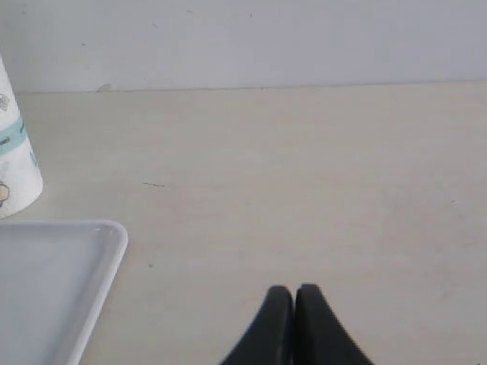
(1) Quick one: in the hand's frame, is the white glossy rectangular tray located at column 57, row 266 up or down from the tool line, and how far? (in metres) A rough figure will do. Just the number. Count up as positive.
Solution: -0.11
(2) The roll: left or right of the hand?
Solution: left
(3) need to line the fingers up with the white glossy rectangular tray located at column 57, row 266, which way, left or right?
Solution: left
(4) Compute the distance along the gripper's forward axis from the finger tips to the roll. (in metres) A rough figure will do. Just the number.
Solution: 0.30
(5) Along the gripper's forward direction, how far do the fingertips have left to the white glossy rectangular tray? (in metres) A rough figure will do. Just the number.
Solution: 0.22
